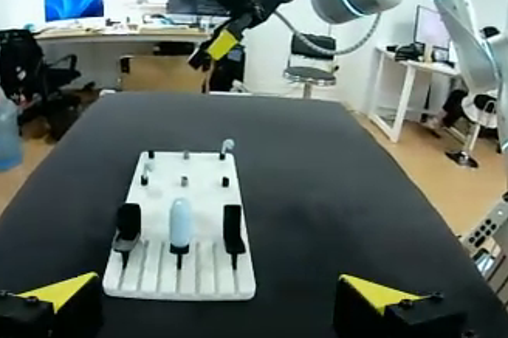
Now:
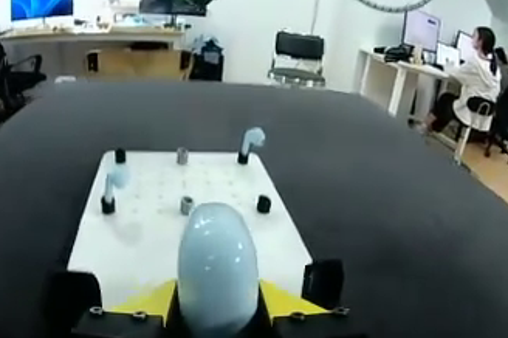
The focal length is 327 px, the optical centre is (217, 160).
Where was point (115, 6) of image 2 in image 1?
[143, 7]
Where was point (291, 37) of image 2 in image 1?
[305, 39]
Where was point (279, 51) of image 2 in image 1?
[294, 52]
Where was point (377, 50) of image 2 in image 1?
[389, 48]
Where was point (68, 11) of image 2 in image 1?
[100, 12]
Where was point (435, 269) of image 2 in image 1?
[324, 225]
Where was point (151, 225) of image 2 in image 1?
[166, 190]
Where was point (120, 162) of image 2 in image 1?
[151, 157]
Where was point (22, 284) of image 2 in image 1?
[100, 218]
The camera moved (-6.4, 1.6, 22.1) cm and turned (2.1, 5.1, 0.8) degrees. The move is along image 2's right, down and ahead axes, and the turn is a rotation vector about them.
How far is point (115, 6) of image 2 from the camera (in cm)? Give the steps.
Match in image 1: (143, 7)
Lens distortion: too large to triangulate
Estimated depth ≈ 249.5 cm
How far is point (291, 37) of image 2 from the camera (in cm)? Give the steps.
Match in image 1: (305, 39)
Lens distortion: too large to triangulate
Estimated depth ≈ 197.1 cm
